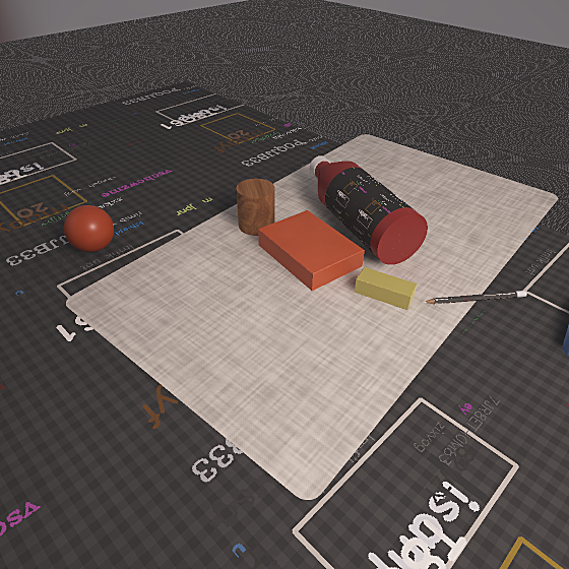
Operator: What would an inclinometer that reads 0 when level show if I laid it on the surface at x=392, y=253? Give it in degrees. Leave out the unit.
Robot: 90
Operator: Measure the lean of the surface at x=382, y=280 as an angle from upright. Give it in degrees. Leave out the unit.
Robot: 89
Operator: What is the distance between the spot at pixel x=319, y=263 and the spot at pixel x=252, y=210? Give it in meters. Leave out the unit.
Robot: 0.122
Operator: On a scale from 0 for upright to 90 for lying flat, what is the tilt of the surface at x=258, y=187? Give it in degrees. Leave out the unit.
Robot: 90
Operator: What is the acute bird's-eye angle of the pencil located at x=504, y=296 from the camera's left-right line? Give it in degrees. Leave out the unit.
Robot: 7
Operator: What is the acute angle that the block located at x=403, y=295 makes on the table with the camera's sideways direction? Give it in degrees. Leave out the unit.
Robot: 28
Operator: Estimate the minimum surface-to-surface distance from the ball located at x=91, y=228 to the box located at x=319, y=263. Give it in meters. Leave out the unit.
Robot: 0.177
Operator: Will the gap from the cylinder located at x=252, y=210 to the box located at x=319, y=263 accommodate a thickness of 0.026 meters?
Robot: No
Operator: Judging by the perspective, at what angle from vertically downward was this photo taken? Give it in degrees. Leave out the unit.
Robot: 50
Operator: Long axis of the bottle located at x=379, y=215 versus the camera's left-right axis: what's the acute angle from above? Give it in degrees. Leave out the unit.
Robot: 65
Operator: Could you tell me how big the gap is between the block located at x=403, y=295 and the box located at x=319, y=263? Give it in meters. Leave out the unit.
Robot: 0.018
